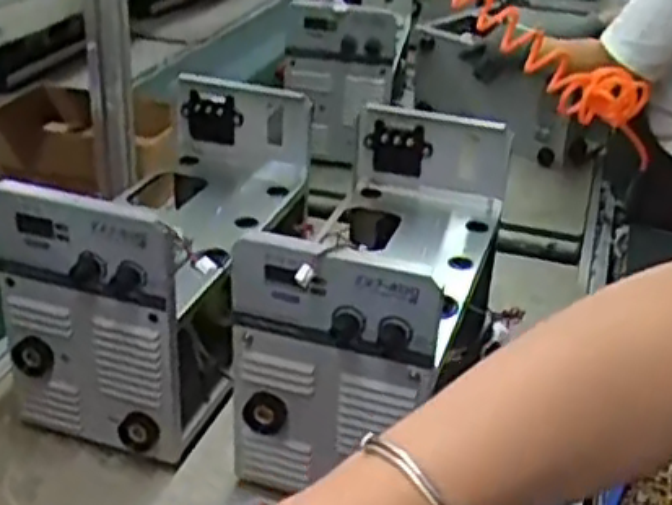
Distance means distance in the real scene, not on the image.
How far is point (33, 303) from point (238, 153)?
1.214 feet

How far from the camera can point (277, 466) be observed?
0.847 m

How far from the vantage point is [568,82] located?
1328 mm

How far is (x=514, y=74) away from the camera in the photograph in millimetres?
1571

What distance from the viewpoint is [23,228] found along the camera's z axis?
82.6cm

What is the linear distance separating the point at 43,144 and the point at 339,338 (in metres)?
0.729

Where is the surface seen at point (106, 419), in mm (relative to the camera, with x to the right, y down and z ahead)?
(-229, 166, 908)

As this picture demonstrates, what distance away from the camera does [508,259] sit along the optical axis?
1229 millimetres

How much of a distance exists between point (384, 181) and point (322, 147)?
0.492m

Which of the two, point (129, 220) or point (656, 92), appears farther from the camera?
point (656, 92)

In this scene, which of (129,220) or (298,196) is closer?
(129,220)

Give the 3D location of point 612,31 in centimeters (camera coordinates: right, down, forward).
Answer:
(43.9, -35.0, 143.8)

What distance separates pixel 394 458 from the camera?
12.02 inches

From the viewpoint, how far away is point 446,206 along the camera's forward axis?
3.515 feet

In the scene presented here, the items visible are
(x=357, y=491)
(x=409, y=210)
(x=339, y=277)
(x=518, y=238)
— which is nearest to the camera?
(x=357, y=491)

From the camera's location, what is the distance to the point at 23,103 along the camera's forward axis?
134.3 cm

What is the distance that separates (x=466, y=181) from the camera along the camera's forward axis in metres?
1.091

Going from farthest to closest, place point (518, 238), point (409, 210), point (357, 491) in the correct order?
point (518, 238)
point (409, 210)
point (357, 491)

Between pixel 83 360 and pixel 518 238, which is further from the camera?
pixel 518 238

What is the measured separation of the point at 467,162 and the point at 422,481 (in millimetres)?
809

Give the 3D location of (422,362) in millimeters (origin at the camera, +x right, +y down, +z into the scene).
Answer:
(71, 91, 749)

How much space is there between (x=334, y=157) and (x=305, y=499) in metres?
1.304

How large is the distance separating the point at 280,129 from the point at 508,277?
0.375 m
